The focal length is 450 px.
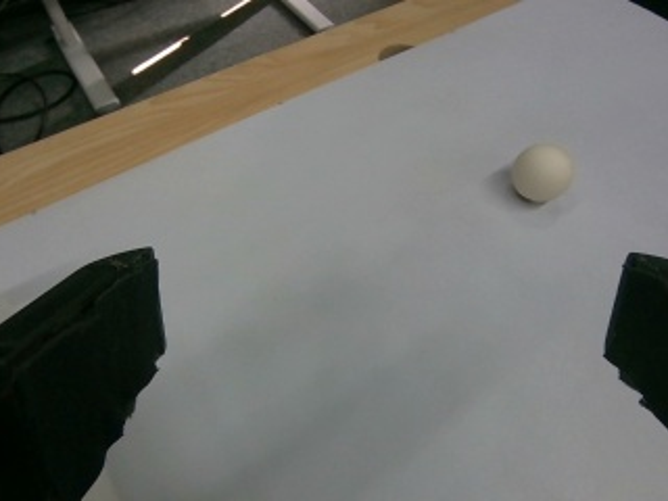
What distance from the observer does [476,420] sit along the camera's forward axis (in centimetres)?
23.7

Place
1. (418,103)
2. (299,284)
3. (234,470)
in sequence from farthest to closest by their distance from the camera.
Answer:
1. (418,103)
2. (299,284)
3. (234,470)

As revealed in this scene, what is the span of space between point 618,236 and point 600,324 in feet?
0.246

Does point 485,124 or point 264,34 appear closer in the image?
point 485,124

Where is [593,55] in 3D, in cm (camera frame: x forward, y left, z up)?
(43.0, -25.1, 18.9)

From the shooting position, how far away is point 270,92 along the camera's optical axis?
1.383ft

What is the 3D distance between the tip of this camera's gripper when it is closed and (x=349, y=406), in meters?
0.148

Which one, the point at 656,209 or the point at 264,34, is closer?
the point at 656,209

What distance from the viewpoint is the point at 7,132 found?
128.1cm

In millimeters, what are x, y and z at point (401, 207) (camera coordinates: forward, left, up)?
(319, -48, 30)

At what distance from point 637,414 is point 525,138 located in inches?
8.52

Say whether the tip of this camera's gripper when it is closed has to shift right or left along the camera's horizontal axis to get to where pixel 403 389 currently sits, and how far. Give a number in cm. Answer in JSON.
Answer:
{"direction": "right", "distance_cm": 2.6}

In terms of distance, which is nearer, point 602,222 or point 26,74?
point 602,222

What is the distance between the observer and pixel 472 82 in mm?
401

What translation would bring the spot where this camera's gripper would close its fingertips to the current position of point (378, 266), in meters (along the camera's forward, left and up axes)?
(0.177, -0.017, -0.002)

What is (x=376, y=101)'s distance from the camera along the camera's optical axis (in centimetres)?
38.4

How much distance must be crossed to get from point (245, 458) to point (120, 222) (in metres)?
0.178

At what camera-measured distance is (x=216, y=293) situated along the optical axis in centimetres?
27.8

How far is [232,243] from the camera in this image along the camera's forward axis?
0.300 metres

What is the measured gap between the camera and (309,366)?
25.3cm

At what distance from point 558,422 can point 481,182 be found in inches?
6.76

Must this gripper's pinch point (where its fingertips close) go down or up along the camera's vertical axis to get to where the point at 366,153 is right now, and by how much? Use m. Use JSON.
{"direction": "up", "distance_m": 0.082}

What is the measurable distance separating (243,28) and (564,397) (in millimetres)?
1665

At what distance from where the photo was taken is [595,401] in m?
0.243

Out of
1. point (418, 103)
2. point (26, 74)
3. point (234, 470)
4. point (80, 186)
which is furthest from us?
point (26, 74)

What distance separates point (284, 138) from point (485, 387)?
9.07 inches

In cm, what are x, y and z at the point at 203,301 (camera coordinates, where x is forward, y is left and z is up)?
(27.5, 7.9, -3.1)
